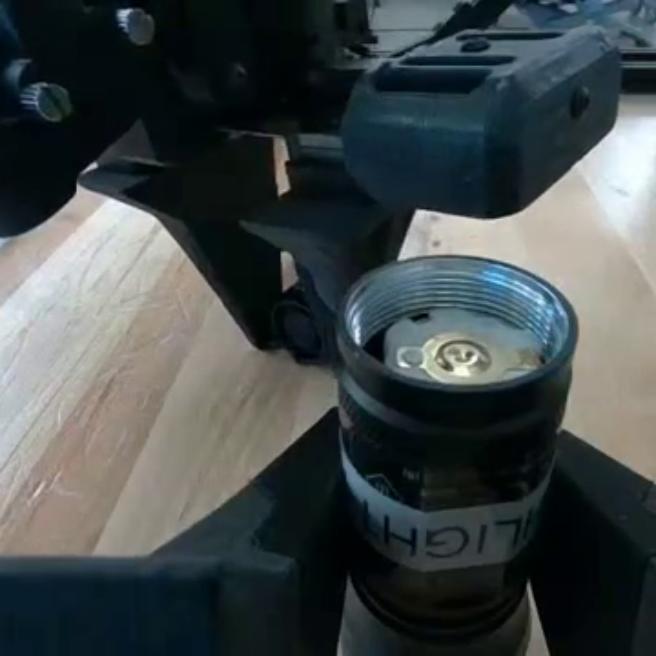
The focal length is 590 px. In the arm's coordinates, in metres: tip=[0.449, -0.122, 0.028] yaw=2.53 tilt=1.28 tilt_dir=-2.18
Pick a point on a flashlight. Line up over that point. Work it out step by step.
Flashlight: at (460, 328)
Where the gripper would land: (427, 434)
Error right in the picture ≈ 0.002 m
Error up in the picture ≈ -0.013 m (measured in the arm's xy plane; from this camera angle, the point appears above the landing spot)
Picture right, in the arm's axes = (cos(yaw), sin(yaw)) = (cos(2.53), sin(2.53)) = (-0.819, 0.574)
Picture up, in the arm's axes = (-sin(yaw), cos(yaw)) = (-0.574, -0.819)
Move = error right × picture right + error up × picture up = 0.002 × (-0.819, 0.574) + (-0.013) × (-0.574, -0.819) = (0.006, 0.012) m
New position = tip + move = (0.449, -0.122) + (0.006, 0.012) = (0.455, -0.110) m
Distance to move = √(0.006² + 0.012²) = 0.013 m
Lined up already (within 0.02 m)? 0.013 < 0.02, so yes
